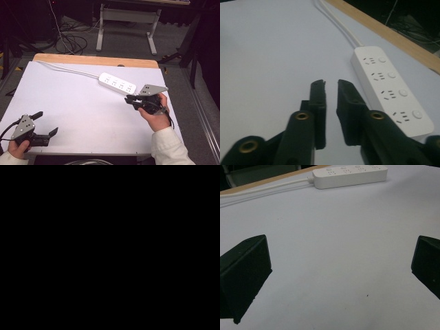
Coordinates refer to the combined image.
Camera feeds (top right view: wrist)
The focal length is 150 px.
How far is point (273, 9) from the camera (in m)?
0.47
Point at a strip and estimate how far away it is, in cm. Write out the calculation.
Pixel: (390, 89)
Edges: (355, 48), (416, 136)
Apparent span = √((416 - 355)² + (136 - 48)²) = 107 px
True span ≈ 19.4 cm
Distance = focal length × true span / apparent span = 150 × 19.4 / 107 = 27.2 cm
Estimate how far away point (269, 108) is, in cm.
25.6
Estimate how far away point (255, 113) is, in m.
0.25
